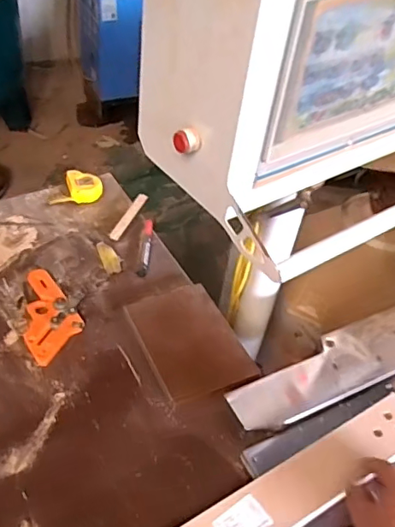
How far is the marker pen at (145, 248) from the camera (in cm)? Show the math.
Opposite edges: (149, 219), (141, 277)
Real size across the view ≈ 10.7 cm
Apparent size = √((149 − 141)² + (277 − 219)²) = 59 px
Focal length ≈ 510 px
Distance = focal length × real size ÷ apparent size = 510 × 10.7 ÷ 59 = 92.5 cm
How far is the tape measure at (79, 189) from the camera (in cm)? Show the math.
Opposite edges: (50, 200), (97, 200)
Real size across the view ≈ 9.7 cm
Apparent size = 97 − 50 = 47 px
Distance = focal length × real size ÷ apparent size = 510 × 9.7 ÷ 47 = 105.3 cm
